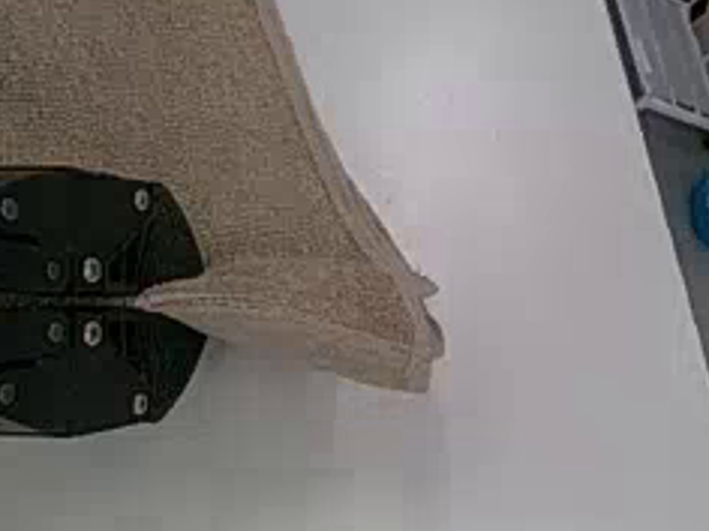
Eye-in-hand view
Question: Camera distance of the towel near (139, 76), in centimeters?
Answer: 25.8 cm

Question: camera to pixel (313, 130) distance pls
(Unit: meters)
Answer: 0.276 m

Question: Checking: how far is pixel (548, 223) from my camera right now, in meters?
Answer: 0.328 m

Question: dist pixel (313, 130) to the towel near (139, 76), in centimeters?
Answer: 6.8 cm

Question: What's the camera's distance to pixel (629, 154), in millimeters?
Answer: 385 mm

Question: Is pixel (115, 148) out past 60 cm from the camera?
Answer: No

